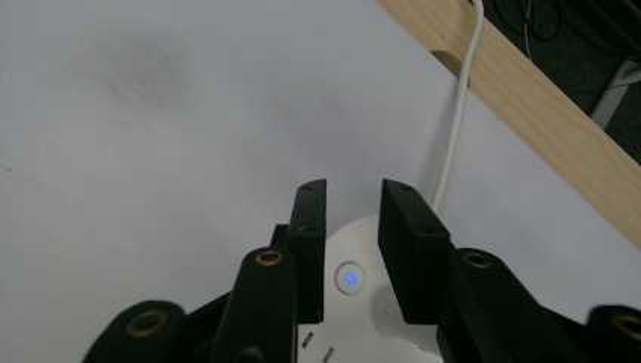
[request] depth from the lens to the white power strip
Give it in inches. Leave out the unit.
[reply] 6.5
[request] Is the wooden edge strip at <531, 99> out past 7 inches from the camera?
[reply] Yes.
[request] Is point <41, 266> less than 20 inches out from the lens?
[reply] Yes.
